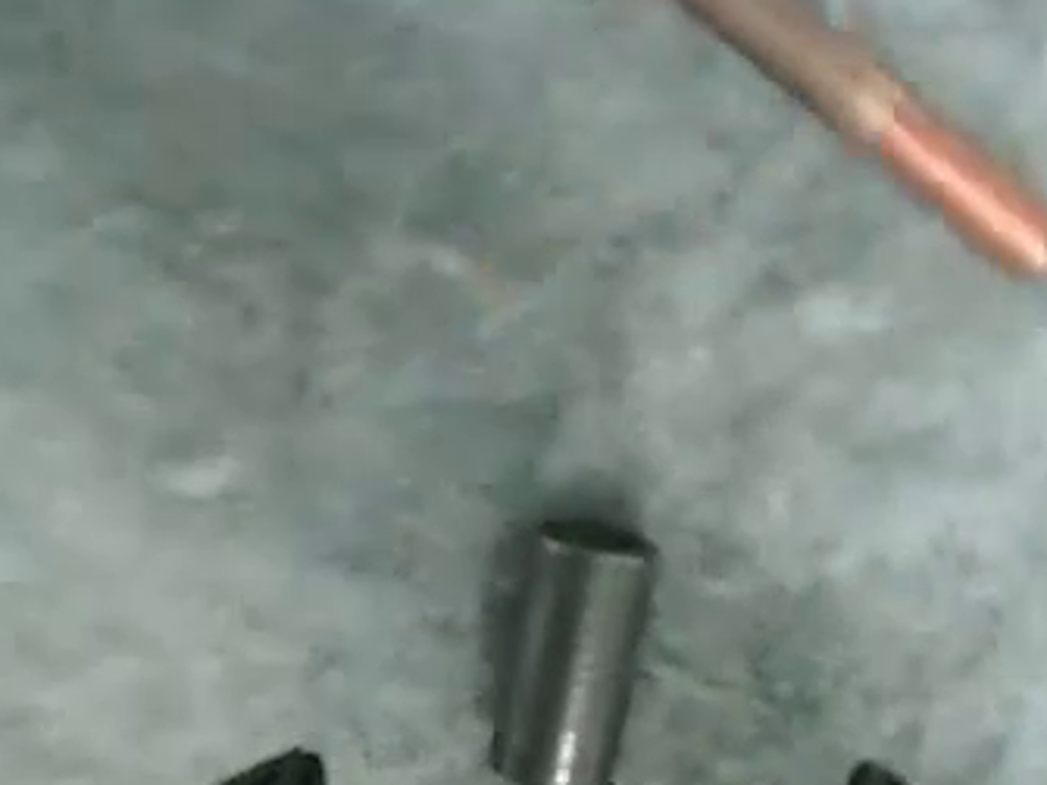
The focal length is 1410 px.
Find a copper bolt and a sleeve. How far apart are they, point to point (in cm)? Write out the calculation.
Copper bolt: at (801, 60), depth ≈ 17.0 cm
Sleeve: at (573, 655), depth ≈ 17.6 cm
Offset across the image ≈ 7.7 cm
Depth offset = 17.6 - 17.0 = 0.6 cm
Distance = sqrt(offset across the image^2 + depth offset^2) = sqrt(7.7^2 + 0.6^2) = 7.7 cm
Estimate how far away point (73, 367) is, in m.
0.20
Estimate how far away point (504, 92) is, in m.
0.18
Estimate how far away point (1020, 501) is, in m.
0.17
